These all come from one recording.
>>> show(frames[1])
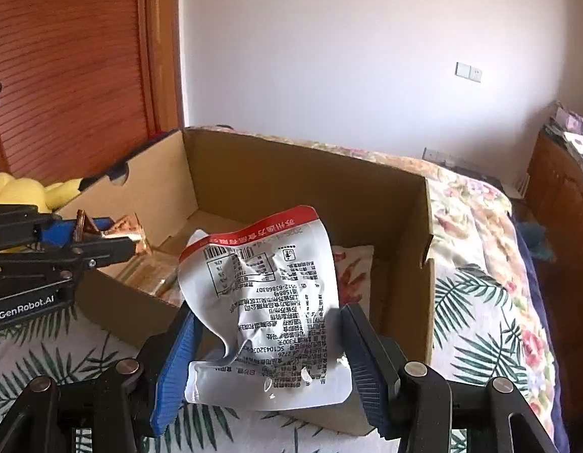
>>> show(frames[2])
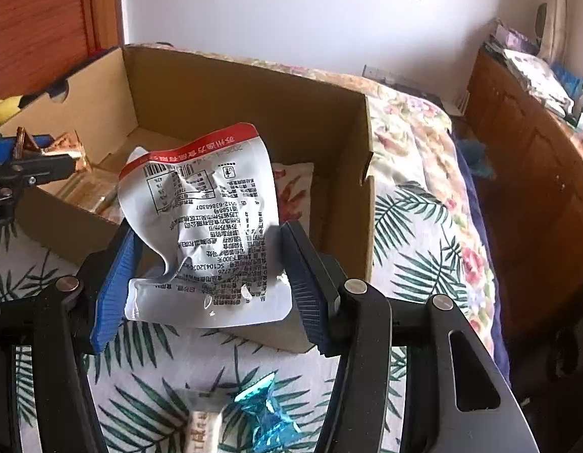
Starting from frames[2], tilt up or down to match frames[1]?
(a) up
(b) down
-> a
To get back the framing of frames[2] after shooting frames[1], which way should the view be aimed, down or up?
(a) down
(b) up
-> a
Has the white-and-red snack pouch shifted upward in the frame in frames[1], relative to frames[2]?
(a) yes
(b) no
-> b
